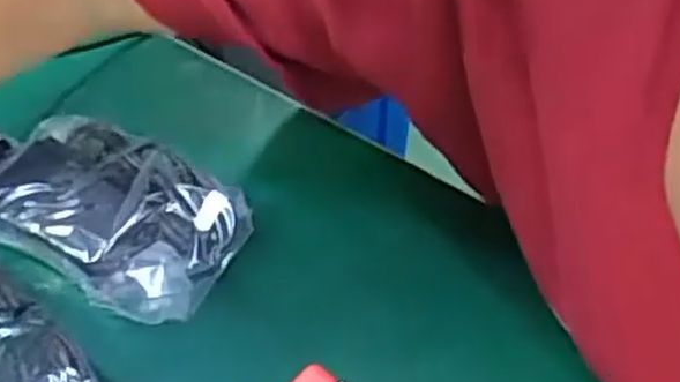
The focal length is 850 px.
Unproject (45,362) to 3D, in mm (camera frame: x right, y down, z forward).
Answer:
(-112, 66, 323)

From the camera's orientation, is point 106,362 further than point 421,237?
No

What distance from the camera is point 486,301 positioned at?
37.0cm

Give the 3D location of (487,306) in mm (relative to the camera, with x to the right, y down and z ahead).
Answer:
(64, 50, 369)

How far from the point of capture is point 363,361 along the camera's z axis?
366 mm

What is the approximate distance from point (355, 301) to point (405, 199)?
56 millimetres

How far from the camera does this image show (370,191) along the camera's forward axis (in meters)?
0.406

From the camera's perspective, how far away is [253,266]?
1.287ft

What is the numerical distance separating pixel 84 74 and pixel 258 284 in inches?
6.21

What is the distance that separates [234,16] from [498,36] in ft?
0.310

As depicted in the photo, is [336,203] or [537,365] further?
[336,203]

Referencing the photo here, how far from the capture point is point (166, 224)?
362mm

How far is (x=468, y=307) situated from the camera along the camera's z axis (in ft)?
1.218

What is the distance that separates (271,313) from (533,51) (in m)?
0.186

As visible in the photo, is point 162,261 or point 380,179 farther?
point 380,179

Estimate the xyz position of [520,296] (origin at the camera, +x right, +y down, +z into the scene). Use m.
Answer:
(0.078, 0.046, 0.369)

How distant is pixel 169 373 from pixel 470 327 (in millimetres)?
131

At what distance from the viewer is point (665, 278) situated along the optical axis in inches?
10.74

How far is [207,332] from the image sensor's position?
374 millimetres

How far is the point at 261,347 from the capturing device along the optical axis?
373 mm

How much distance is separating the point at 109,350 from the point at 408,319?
0.423 feet
